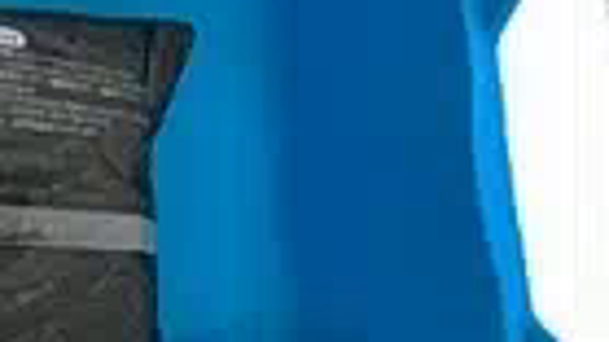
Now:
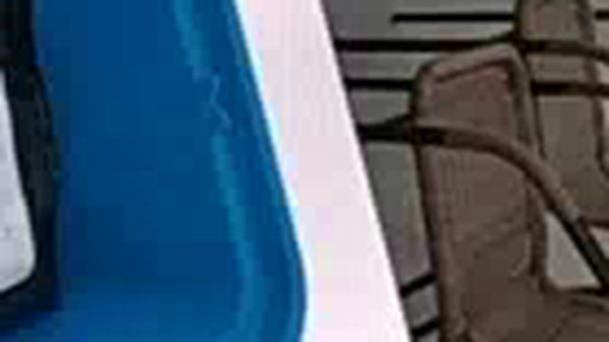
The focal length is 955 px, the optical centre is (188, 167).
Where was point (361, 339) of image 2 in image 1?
out of view
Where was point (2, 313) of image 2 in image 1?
out of view
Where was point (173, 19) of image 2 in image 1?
out of view
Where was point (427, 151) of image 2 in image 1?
out of view
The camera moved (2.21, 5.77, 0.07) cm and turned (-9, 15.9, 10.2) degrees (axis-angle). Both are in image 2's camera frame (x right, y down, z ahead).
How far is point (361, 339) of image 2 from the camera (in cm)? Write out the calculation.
In image 1: out of view, so can't triangulate
Depth by eye ~ 42.5 cm
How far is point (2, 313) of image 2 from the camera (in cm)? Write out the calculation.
In image 1: out of view, so can't triangulate
Depth by eye ~ 24.9 cm
